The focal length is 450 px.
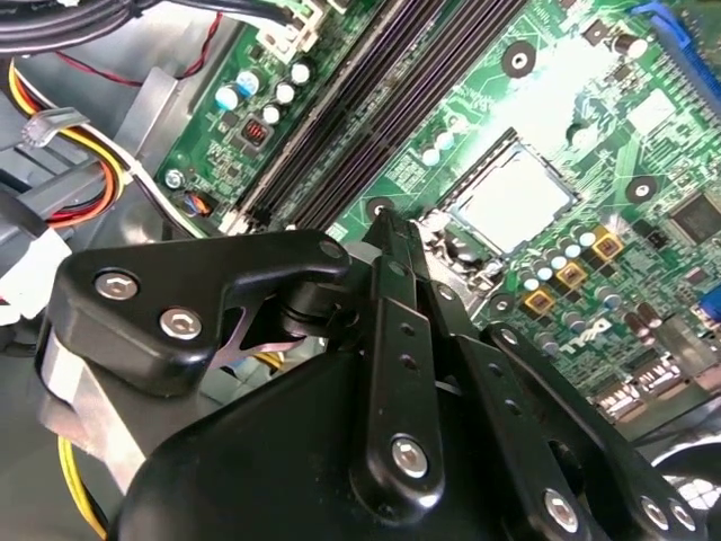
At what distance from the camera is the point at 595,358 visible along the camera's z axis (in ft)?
0.744

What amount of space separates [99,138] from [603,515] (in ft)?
0.604

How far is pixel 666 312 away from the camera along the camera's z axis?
21.0 cm

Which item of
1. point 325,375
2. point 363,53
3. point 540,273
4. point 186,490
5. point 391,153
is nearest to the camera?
point 186,490

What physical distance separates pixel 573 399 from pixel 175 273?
0.092 metres

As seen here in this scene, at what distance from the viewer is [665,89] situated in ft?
0.526

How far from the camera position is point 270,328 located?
11.0cm

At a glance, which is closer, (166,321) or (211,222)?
(166,321)

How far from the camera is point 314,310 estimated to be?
0.110 meters

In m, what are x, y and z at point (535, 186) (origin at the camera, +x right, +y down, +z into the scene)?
(0.069, -0.032, 0.175)

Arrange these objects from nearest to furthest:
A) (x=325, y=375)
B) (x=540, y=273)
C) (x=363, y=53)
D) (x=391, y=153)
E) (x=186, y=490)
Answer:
(x=186, y=490) < (x=325, y=375) < (x=363, y=53) < (x=391, y=153) < (x=540, y=273)

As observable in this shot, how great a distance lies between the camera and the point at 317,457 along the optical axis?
0.211 feet

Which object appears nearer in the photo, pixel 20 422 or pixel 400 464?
pixel 400 464

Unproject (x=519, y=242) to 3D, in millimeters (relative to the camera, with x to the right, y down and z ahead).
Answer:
(67, -11, 187)

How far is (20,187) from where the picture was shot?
0.623ft

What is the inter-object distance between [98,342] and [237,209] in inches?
4.28

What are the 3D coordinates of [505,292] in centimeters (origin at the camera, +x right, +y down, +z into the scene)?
(6.8, 1.1, 20.7)

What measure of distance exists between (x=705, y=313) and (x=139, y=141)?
26.3cm

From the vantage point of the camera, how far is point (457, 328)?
11.2 cm

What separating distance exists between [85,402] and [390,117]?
134mm

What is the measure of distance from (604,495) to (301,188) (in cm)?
14.0

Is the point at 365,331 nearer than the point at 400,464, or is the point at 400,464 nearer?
the point at 400,464

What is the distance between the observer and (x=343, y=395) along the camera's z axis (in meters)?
0.078
